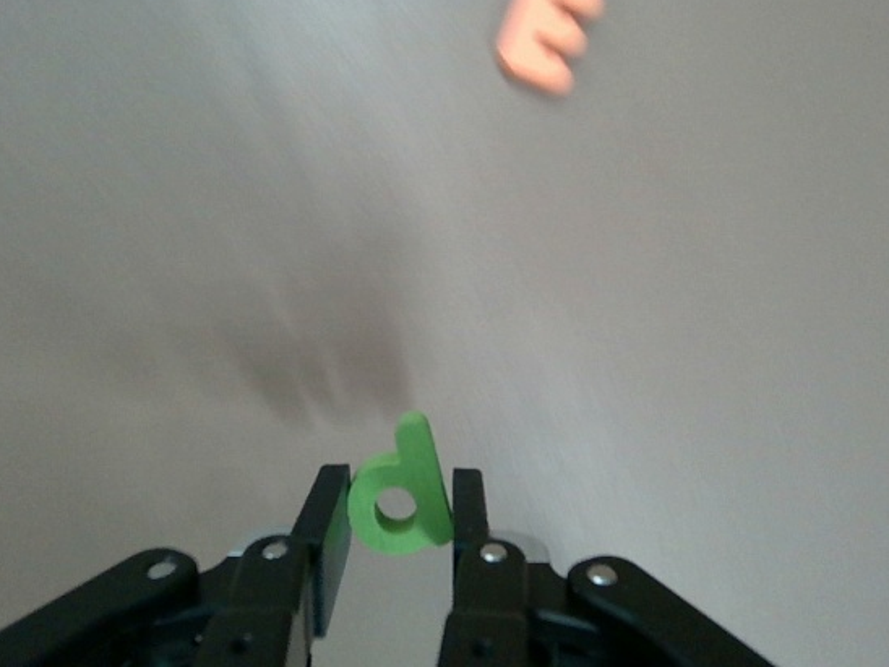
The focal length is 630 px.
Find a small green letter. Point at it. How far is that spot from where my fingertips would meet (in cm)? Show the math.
Where the fingertips would meet: pixel (400, 522), depth ~ 16.4 cm
Small green letter: pixel (411, 468), depth ~ 13.8 cm
Forward = object depth - fingertip depth = 13.8 - 16.4 = -2.6 cm
Right of the fingertips ~ 0.4 cm
Down from the fingertips ~ -2.2 cm
Total distance = sqrt(forward**2 + right**2 + down**2) = sqrt((-2.6)**2 + 0.4**2 + (-2.2)**2) = 3.4 cm
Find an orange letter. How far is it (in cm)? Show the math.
Position in the image: (541, 33)
Edge pixels: (510, 9), (585, 39)
Apparent size = sqrt((585 - 510)**2 + (39 - 9)**2) = 81 px
True size ~ 2.4 cm
Depth = focal length * true size / apparent size = 630 * 2.4 / 81 = 18.7 cm
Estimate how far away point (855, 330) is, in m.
0.21
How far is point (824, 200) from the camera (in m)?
0.20
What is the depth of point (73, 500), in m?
0.19
